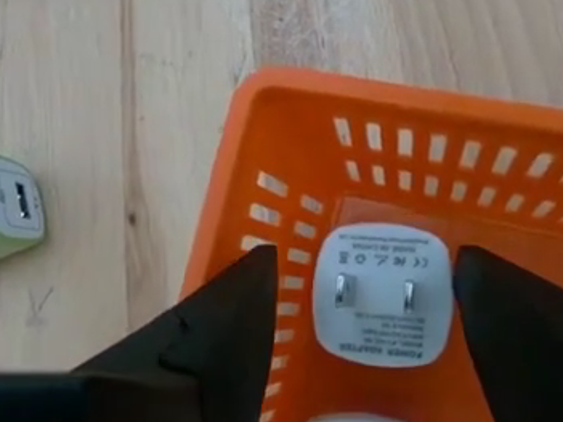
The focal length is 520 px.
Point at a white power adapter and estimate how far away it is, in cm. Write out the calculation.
Pixel: (382, 278)
Edge pixels: (383, 223), (383, 366)
Apparent size = 366 - 223 = 143 px
True size ≈ 3.0 cm
Distance from the camera = focal length · true size / apparent size = 520 · 3.0 / 143 = 10.9 cm
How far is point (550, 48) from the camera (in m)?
0.15
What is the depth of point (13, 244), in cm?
15.3
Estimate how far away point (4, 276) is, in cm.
16.4
